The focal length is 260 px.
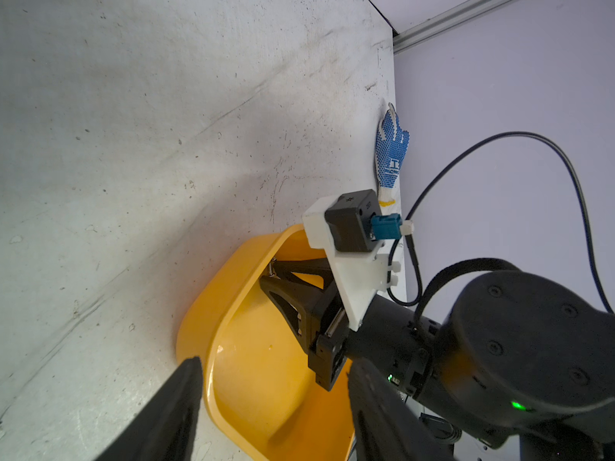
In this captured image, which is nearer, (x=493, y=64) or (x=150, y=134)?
(x=150, y=134)

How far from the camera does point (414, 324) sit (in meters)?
0.20

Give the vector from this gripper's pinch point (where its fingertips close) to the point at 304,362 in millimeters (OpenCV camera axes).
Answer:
(5, 107, 236)

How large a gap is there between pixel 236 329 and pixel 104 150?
17.6 cm

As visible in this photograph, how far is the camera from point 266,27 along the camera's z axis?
283 mm

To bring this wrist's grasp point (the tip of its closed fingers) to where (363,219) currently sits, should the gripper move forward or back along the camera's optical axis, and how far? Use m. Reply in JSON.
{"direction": "forward", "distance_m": 0.073}

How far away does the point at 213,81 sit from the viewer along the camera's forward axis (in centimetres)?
22.7

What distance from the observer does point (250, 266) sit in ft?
0.63

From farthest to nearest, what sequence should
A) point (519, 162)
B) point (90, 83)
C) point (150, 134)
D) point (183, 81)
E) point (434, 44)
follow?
1. point (434, 44)
2. point (519, 162)
3. point (183, 81)
4. point (150, 134)
5. point (90, 83)

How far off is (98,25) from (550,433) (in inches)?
14.08

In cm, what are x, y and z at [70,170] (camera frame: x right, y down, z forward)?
(-14.5, -3.4, 14.3)

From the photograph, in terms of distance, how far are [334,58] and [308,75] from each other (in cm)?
8.7

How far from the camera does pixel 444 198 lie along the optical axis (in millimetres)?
662

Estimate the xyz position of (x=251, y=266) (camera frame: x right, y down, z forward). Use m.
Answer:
(-0.042, 0.025, 0.190)

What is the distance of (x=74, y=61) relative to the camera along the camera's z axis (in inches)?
5.68

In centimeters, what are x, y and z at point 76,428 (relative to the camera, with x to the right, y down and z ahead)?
(-14.2, 11.4, 14.5)

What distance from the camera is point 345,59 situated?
1.428 ft

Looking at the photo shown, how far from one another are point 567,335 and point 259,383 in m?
0.24

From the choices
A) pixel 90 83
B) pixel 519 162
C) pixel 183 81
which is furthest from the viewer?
pixel 519 162

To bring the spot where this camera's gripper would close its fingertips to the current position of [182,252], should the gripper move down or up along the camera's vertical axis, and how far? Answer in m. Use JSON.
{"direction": "up", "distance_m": 0.033}

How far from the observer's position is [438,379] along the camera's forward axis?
7.19 inches

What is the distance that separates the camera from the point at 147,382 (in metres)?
0.18

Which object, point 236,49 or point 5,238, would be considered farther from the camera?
point 236,49

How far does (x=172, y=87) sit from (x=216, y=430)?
0.915 ft

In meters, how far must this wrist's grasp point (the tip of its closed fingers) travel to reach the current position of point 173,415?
0.04

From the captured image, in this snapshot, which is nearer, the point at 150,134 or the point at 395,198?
the point at 150,134

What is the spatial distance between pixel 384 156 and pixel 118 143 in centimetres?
46.4
